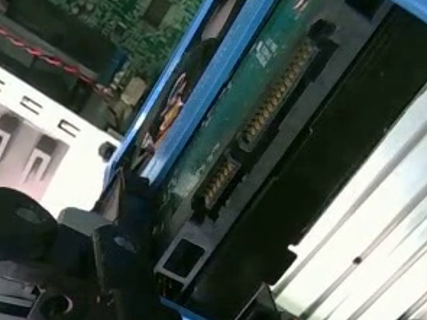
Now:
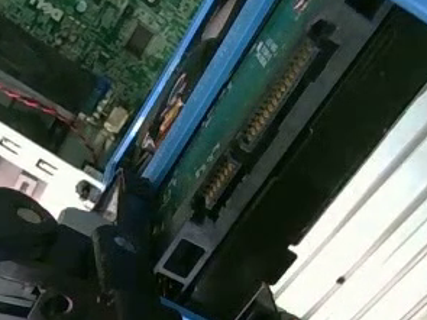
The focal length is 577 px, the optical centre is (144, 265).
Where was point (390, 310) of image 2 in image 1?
[407, 291]
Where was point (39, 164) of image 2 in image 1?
[61, 125]
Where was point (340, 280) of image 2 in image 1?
[357, 260]
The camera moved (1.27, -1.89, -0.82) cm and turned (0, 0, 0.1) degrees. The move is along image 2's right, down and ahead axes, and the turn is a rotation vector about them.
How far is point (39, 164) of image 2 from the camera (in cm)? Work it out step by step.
Match in image 1: (61, 125)
Lens distortion: small
With the camera's turn undone = (61, 125) rotated by (0, 0, -0.1) degrees = (61, 125)
Disparity in y = 125 - 164 = -39 px
Pixels from centre = 125 - 265 = -140 px
Depth = (focal length × move down - pixels from centre × move ahead) / disparity = (577 × (-1.89) - (-140) × (-0.82)) / (-39) = (-1090.53 - 114.8) / (-39) = -1205.33 / (-39) = 30.9 cm
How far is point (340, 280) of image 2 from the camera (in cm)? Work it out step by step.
Match in image 1: (357, 260)
Lens distortion: small
With the camera's turn undone = (357, 260) rotated by (0, 0, -0.1) degrees = (357, 260)
Disparity in y = 260 - 280 = -20 px
Pixels from centre = 260 - 265 = -5 px
Depth = (focal length × move down - pixels from centre × move ahead) / disparity = (577 × (-1.89) - (-5) × (-0.82)) / (-20) = (-1090.53 - 4.1) / (-20) = -1094.63 / (-20) = 54.7 cm
